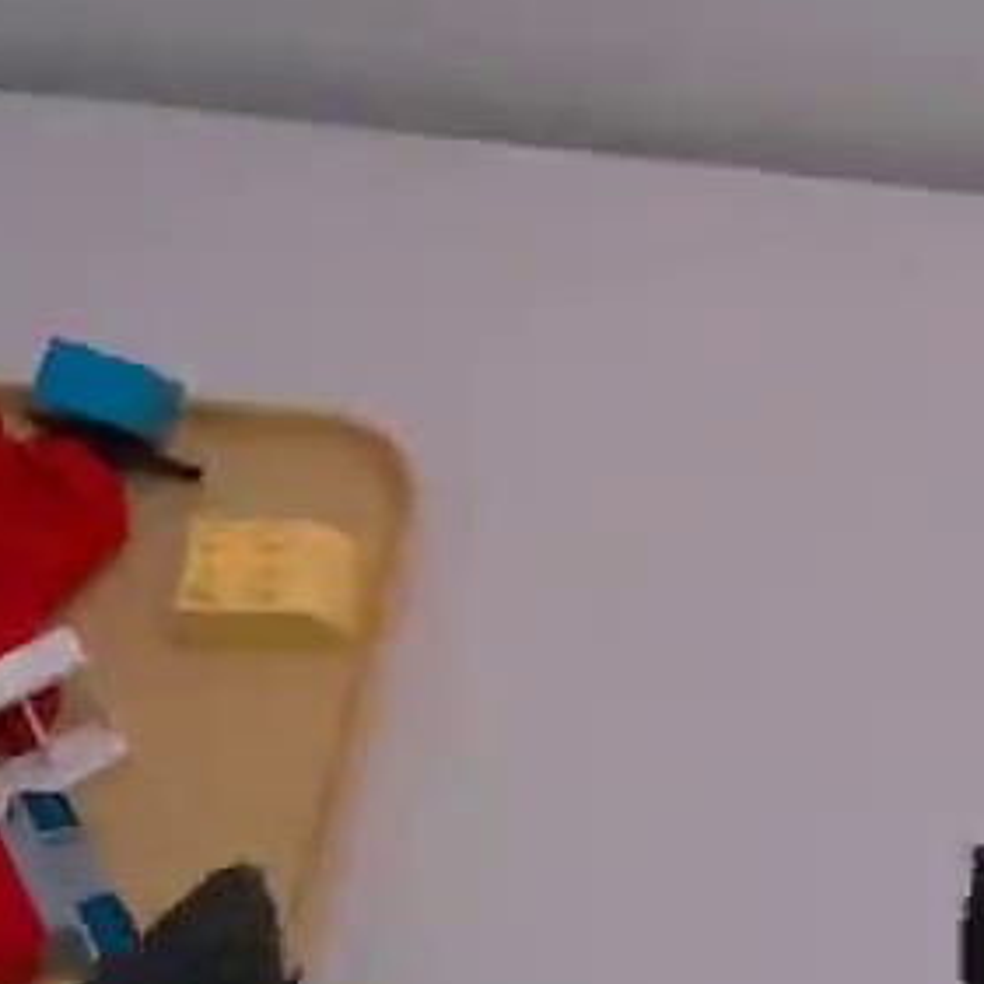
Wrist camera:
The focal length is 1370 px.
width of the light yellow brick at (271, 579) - 0.034 m
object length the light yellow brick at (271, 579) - 0.049 m
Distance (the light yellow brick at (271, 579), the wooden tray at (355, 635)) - 0.029 m
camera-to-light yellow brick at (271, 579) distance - 0.376 m
